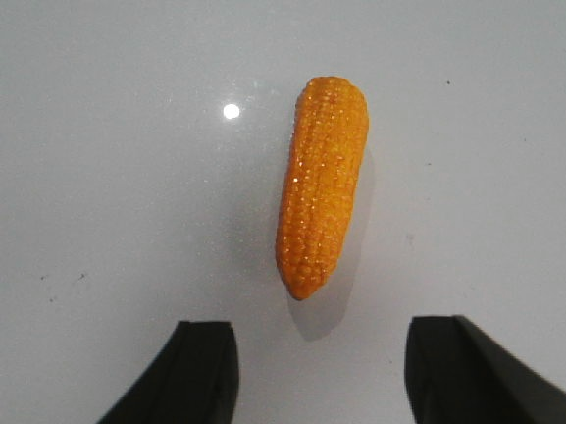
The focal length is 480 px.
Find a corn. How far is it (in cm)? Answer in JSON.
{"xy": [332, 115], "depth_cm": 28.0}
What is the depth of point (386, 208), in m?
0.307
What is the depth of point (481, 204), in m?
0.309
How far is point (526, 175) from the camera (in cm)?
31.6
